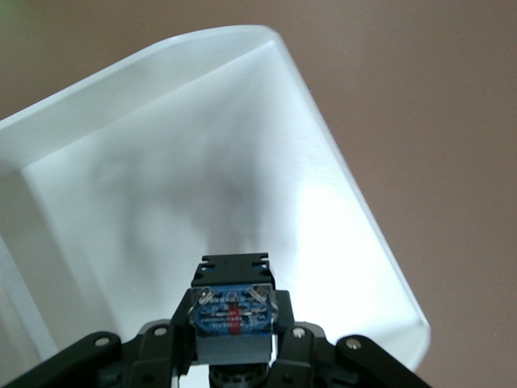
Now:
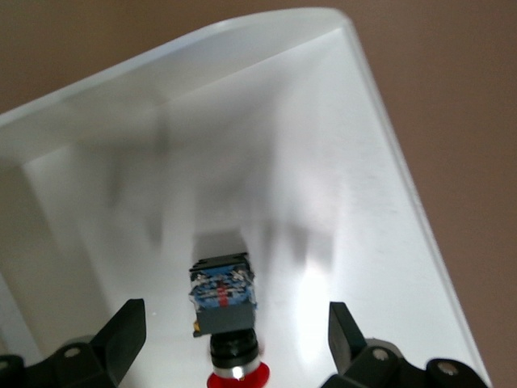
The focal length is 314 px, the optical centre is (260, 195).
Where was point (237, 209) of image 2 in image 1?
[198, 196]
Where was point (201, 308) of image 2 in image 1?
moved
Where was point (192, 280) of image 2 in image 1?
moved
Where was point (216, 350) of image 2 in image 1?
moved
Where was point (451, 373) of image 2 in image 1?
on the gripper
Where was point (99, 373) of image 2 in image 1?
on the gripper
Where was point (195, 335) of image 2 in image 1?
moved
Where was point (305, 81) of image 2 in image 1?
[248, 87]
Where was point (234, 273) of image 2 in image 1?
moved
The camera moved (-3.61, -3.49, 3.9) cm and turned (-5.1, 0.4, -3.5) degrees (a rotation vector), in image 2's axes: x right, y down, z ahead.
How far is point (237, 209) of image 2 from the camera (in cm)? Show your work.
Same point in image 1: (198, 196)
Lens distortion: small
Corrected for the turn = (198, 196) rotated by (5.1, -0.4, 3.5) degrees = (196, 164)
Shift in y = 164 − 209 = -45 px
Pixels from centre = 164 − 195 = -31 px
Depth = (focal length × move down − pixels from centre × move ahead) / shift = (314 × (-3.49) − (-31) × 3.9) / (-45) = (-1095.86 − (-120.9)) / (-45) = -974.96 / (-45) = 21.7 cm
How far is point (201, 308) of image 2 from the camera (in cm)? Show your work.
Same point in image 1: it moved, so can't triangulate
Depth by eye ≈ 19.3 cm
